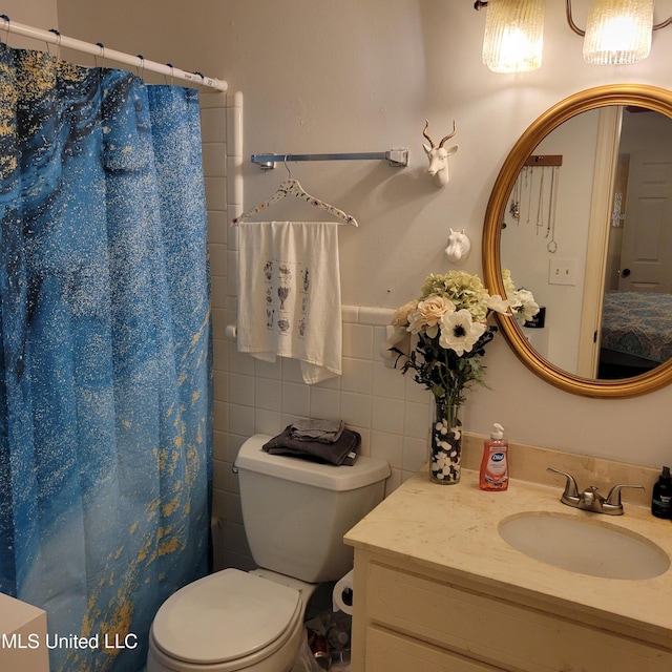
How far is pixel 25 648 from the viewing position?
93 cm

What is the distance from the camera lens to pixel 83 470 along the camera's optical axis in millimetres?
1645

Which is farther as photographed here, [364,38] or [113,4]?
[113,4]

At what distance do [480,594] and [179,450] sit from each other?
1.01 metres

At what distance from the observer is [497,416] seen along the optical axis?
5.75 feet

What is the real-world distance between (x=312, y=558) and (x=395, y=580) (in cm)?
54

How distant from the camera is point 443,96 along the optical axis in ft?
5.60

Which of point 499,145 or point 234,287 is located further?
point 234,287

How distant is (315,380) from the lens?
1952mm

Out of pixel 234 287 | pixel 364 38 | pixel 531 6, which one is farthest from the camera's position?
pixel 234 287

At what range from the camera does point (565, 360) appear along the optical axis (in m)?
1.64

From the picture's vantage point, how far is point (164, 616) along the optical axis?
165 centimetres

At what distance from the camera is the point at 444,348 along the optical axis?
5.18 ft

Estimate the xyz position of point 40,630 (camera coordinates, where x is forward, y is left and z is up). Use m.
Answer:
(0.97, 0.45, -0.45)

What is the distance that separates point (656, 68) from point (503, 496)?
108 centimetres

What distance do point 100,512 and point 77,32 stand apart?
1.69m

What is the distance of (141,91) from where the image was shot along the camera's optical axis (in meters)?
1.71

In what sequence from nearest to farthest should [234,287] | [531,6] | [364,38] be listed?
[531,6], [364,38], [234,287]

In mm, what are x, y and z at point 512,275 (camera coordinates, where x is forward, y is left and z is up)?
(1680, -467, 159)

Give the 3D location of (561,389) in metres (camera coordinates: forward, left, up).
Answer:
(1.64, -0.58, -0.14)

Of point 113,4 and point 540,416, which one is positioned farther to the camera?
point 113,4

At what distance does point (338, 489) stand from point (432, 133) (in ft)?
3.34

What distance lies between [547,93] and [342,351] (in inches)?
35.3
